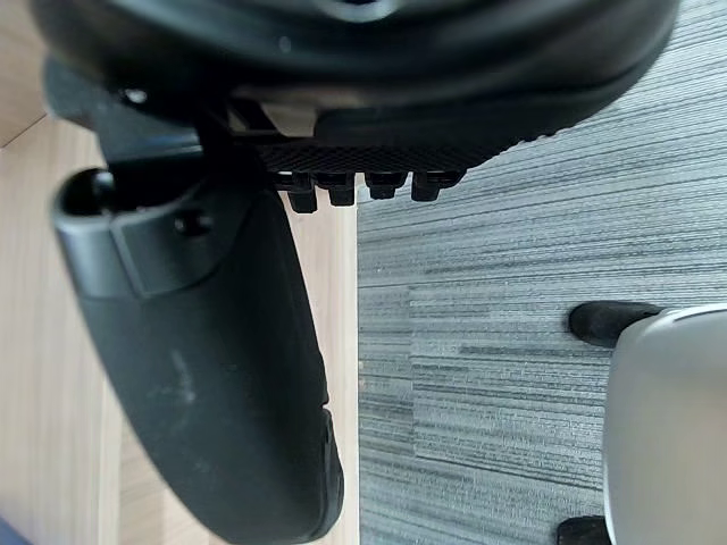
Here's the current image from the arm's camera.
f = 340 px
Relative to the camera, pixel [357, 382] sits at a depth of 72.0 cm.
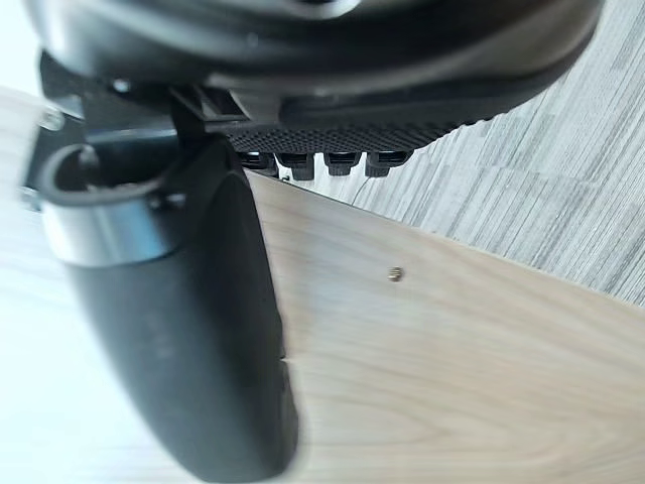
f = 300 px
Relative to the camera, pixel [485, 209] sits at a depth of 87.6 cm.
